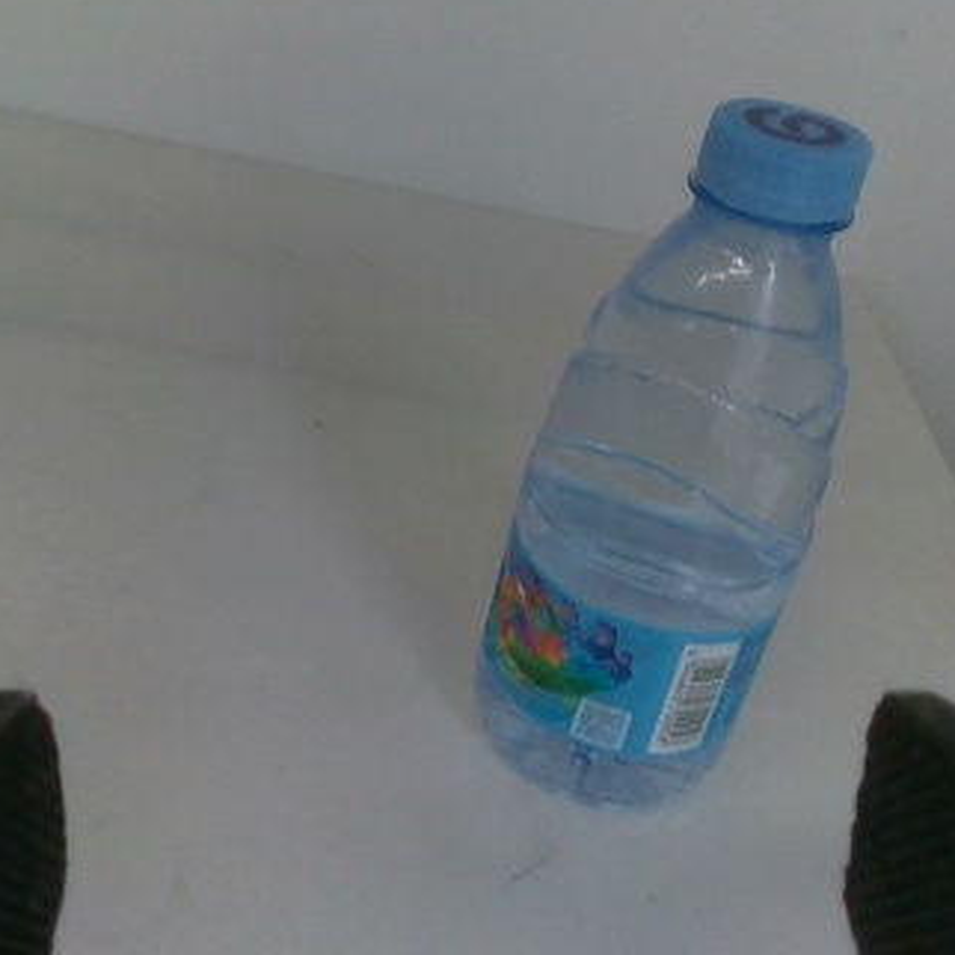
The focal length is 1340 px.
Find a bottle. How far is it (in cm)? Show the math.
Position in the image: (677, 470)
Opposite edges: (549, 407), (819, 497)
Size in the image = √((819 − 549)² + (497 − 407)²) = 285 px
Physical size ≈ 5.9 cm
Distance from the camera = focal length × physical size ÷ size in the image = 1340 × 5.9 ÷ 285 = 27.7 cm
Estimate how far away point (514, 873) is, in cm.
29.9
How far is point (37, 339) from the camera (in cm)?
45.1
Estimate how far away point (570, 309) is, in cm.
55.2
